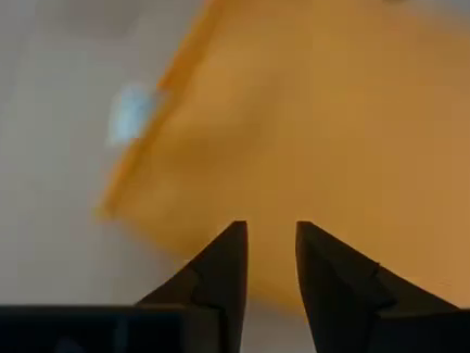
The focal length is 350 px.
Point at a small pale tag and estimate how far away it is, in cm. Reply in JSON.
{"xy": [128, 114], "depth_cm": 15.0}
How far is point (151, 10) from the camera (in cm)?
16.2
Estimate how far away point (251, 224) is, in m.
0.143
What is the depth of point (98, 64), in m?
0.154
